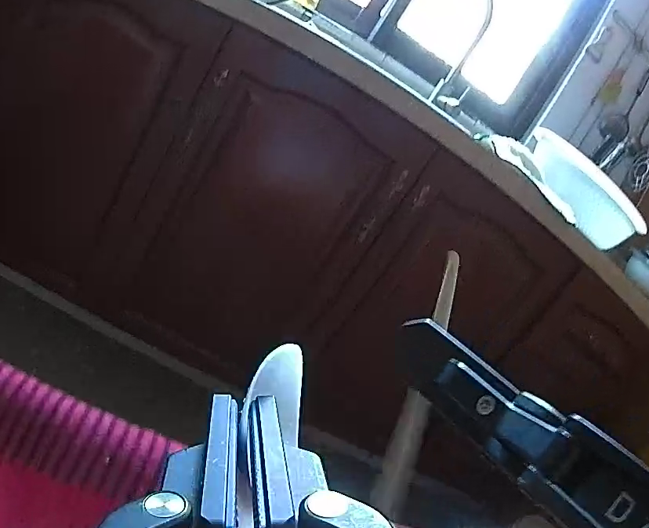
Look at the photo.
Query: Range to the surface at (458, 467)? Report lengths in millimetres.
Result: 1185
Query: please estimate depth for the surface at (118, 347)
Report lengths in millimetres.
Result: 1000
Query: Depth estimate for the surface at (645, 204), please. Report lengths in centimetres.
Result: 122.1
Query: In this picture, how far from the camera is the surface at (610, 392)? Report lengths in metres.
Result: 1.082
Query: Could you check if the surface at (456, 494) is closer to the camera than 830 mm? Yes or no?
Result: no
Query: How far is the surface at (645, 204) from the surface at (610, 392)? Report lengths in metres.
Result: 0.565
